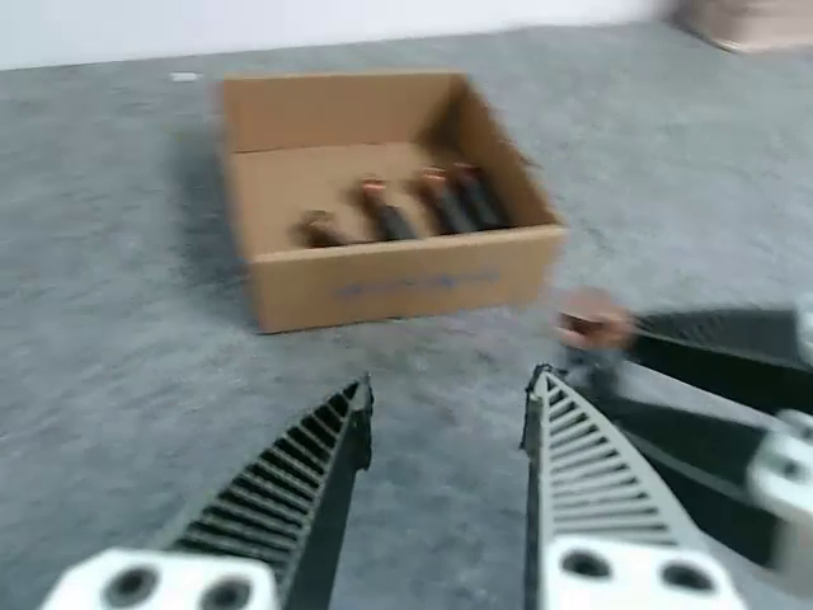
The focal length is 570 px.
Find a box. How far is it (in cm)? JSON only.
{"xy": [382, 286], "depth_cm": 27.3}
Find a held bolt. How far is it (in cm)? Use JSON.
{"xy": [587, 324], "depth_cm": 15.7}
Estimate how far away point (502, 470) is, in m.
0.250
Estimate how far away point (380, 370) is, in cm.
27.6
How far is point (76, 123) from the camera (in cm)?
37.2
